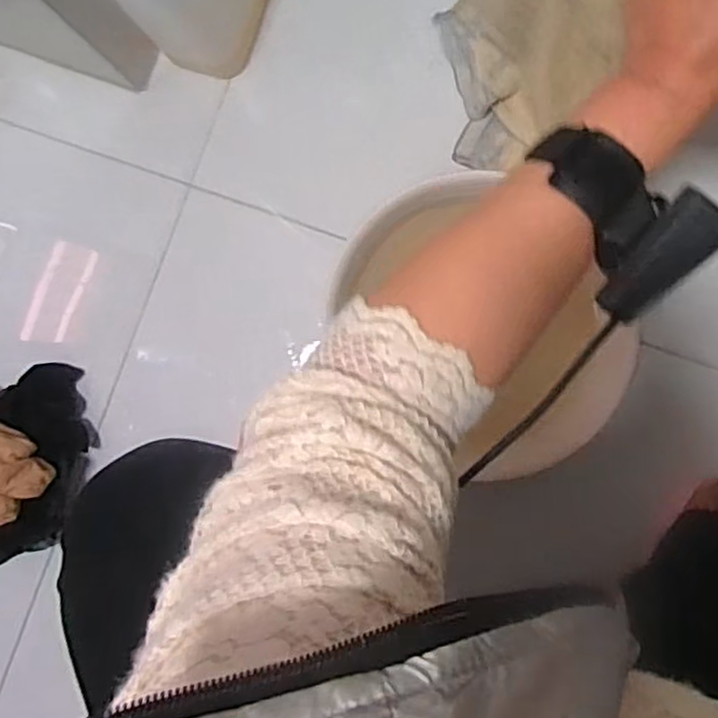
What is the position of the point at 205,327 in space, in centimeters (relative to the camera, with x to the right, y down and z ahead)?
(-19.1, -4.1, 85.2)

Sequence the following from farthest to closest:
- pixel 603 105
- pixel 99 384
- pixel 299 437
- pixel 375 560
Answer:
pixel 99 384 > pixel 603 105 > pixel 299 437 > pixel 375 560

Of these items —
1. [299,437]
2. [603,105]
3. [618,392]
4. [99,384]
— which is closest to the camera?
[299,437]

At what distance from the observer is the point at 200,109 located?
32.26 inches

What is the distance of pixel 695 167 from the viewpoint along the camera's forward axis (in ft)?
2.577

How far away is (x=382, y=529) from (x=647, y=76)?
24.3 cm

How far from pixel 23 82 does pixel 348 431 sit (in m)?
0.804

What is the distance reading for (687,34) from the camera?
0.297 metres

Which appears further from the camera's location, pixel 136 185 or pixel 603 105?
pixel 136 185

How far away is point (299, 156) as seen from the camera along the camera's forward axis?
35.81 inches

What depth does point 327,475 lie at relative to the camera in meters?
0.262

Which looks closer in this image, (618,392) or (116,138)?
(618,392)

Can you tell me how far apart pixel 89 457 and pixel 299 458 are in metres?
0.613

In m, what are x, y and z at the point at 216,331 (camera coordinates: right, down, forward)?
(-0.177, -0.037, 0.852)

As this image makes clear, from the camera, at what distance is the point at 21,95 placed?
0.844 m

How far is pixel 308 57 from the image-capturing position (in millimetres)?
860

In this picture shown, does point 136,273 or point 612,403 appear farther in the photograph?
point 136,273

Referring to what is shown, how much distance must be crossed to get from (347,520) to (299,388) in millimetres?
70

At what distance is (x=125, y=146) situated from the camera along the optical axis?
855mm

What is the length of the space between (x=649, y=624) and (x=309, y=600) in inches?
24.30

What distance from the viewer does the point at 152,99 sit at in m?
0.822

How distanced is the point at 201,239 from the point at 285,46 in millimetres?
268

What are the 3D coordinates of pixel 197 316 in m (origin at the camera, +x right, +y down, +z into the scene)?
(-0.201, -0.056, 0.851)
